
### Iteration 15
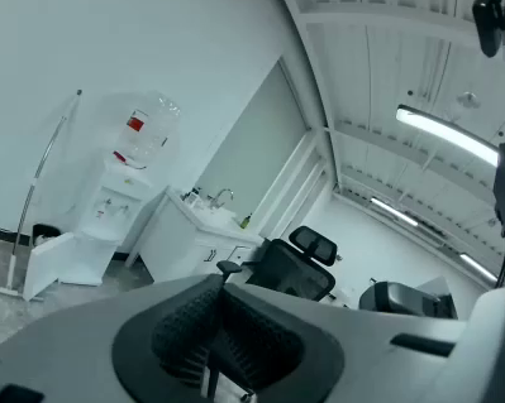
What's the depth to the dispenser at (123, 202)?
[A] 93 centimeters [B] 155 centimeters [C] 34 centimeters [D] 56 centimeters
[A]
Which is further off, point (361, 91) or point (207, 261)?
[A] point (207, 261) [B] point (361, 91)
[B]
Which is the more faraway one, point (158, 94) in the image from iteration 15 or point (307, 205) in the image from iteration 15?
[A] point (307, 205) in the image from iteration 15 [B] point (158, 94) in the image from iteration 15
[A]
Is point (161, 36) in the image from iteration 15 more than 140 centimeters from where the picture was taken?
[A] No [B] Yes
[A]

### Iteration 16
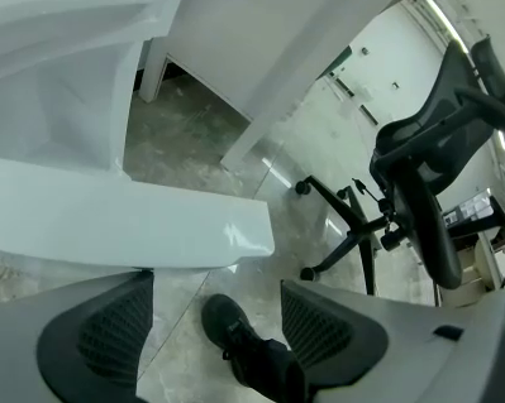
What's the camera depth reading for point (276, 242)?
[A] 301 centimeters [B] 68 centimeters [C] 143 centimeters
[B]

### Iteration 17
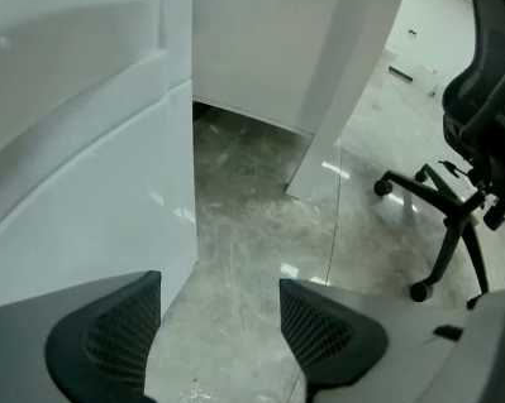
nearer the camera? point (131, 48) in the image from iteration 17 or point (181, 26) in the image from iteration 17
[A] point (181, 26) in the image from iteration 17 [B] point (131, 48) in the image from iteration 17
[B]
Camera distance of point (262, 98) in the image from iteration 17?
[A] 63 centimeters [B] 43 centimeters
[B]
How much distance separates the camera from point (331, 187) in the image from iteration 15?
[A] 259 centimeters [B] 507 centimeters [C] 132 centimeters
[B]
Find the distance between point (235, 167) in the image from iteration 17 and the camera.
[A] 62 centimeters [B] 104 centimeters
[A]
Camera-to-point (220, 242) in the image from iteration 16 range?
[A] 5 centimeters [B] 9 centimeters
[B]
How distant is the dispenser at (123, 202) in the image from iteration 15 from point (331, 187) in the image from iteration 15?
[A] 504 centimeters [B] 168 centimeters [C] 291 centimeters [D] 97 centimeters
[A]
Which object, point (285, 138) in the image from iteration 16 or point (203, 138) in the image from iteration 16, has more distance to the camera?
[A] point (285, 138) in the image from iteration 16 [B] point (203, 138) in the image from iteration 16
[A]
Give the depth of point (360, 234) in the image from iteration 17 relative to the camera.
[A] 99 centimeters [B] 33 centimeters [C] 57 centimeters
[C]
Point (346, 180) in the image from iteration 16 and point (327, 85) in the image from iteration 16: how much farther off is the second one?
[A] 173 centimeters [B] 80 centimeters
[A]
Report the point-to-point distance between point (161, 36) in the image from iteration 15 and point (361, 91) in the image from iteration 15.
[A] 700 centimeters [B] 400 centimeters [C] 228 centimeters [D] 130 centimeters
[C]
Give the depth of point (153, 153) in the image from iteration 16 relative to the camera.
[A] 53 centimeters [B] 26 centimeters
[A]
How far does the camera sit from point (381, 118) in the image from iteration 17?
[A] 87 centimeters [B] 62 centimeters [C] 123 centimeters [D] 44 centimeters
[C]
